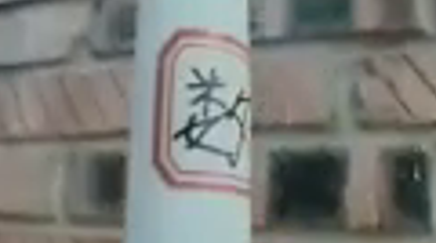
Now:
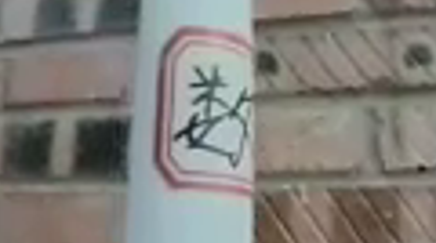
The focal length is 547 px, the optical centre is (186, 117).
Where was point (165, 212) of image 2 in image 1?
moved
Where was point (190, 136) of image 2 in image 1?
moved
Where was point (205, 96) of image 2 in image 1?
moved
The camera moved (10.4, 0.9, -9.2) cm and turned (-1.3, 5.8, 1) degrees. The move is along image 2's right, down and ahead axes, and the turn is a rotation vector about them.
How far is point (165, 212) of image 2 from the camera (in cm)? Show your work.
In image 1: it moved, so can't triangulate
Depth: about 9.9 cm
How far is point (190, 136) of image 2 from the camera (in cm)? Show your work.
In image 1: it moved, so can't triangulate
Depth: about 10.2 cm
